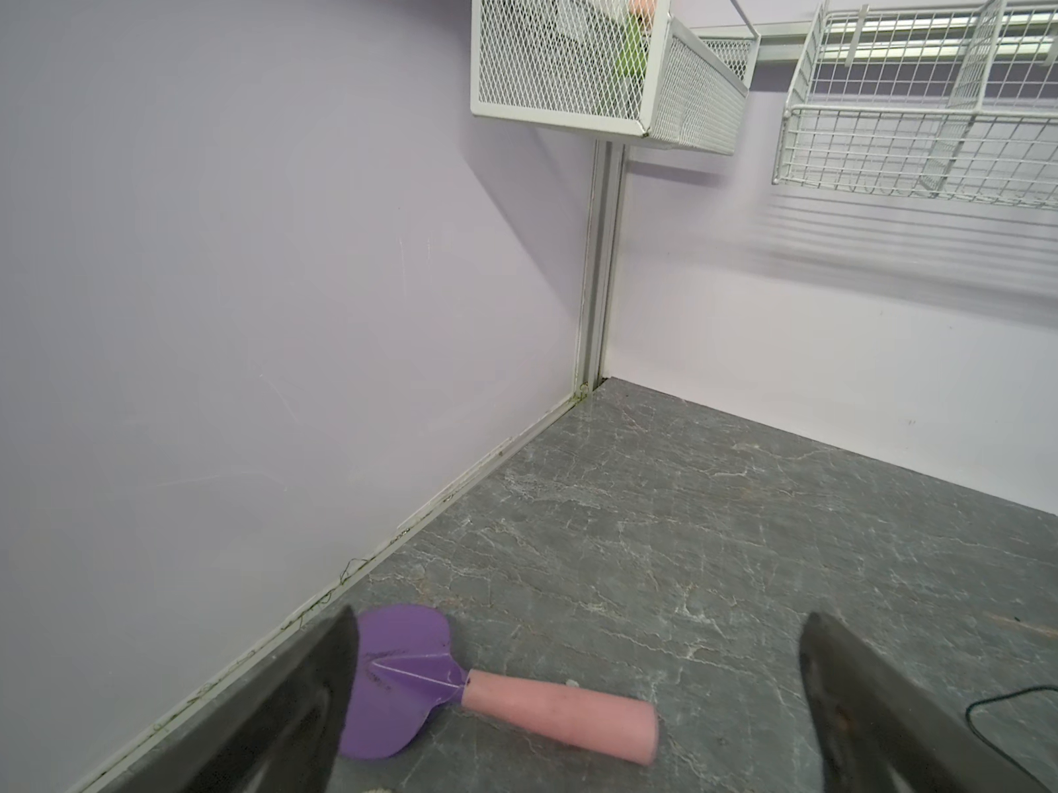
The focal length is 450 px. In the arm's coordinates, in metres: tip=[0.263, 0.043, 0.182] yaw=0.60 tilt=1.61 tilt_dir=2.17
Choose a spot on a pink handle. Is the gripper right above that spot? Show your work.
Pink handle: at (591, 719)
Going straight down, the gripper lands: below the picture
Error right in the picture ≈ 0.030 m
Error up in the picture ≈ 0.078 m
Picture right, in the arm's axes = (cos(yaw), sin(yaw)) = (cos(0.60), sin(0.60)) = (0.825, 0.565)
Picture up, in the arm's axes = (-sin(yaw), cos(yaw)) = (-0.565, 0.825)
Move = error right · picture right + error up · picture up = 0.030 · (0.825, 0.565) + 0.078 · (-0.565, 0.825) = (-0.019, 0.081) m
New position = tip + move = (0.263, 0.043) + (-0.019, 0.081) = (0.244, 0.124) m
Distance to move = √((-0.019)² + 0.081²) = 0.083 m
Lined up (within 0.02 m)? 0.083 ≥ 0.02, so no
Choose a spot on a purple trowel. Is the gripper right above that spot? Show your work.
Purple trowel: at (410, 675)
Going straight down, the gripper lands: below the picture
Error right in the picture ≈ -0.065 m
Error up in the picture ≈ 0.094 m
Picture right, in the arm's axes = (cos(yaw), sin(yaw)) = (cos(0.60), sin(0.60)) = (0.825, 0.565)
Picture up, in the arm's axes = (-sin(yaw), cos(yaw)) = (-0.565, 0.825)
Move = error right · picture right + error up · picture up = -0.065 · (0.825, 0.565) + 0.094 · (-0.565, 0.825) = (-0.107, 0.041) m
New position = tip + move = (0.263, 0.043) + (-0.107, 0.041) = (0.156, 0.084) m
Distance to move = √((-0.107)² + 0.041²) = 0.115 m
Lined up (within 0.02 m)? 0.115 ≥ 0.02, so no
